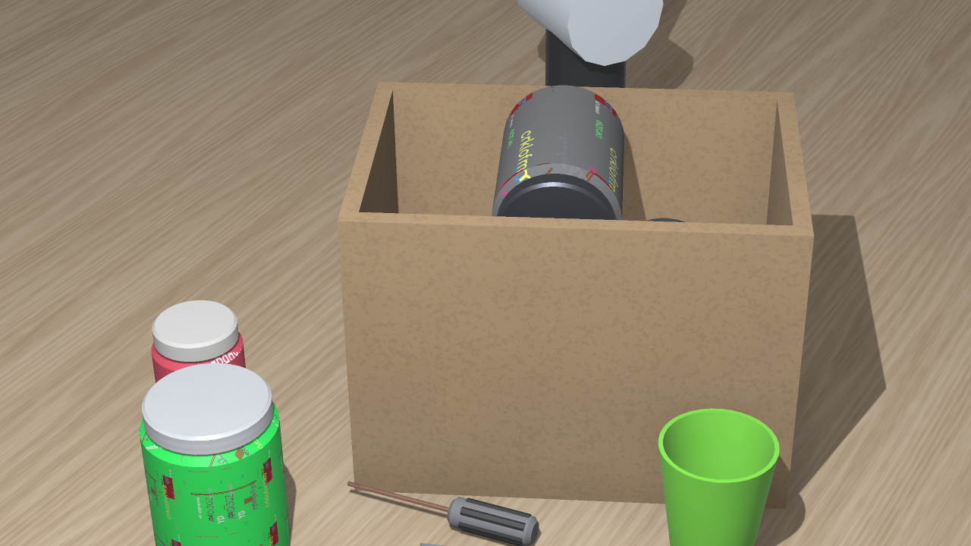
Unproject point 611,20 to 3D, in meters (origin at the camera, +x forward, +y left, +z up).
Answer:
(1.558, -0.110, 0.221)

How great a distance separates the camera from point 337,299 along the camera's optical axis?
145.5 cm

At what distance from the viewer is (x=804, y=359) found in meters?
1.376

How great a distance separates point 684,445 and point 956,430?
9.54 inches

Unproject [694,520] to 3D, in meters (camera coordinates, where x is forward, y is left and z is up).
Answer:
(1.141, -0.134, -0.159)

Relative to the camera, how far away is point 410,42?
6.143ft

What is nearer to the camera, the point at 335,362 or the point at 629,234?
the point at 629,234

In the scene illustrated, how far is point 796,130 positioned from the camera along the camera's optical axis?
48.25 inches

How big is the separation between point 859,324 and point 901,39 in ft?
1.805

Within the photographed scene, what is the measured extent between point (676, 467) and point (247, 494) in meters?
0.272

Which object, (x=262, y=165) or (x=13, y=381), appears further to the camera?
(x=262, y=165)

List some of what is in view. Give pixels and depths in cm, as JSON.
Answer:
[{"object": "screwdriver", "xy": [479, 518], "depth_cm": 119.2}]

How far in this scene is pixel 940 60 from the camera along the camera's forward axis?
1820mm

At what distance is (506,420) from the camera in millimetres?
1203

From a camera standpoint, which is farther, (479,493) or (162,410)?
(479,493)

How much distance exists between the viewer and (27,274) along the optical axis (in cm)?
149.2

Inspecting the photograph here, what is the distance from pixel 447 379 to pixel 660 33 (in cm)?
79.4

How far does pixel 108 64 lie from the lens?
1.836 m
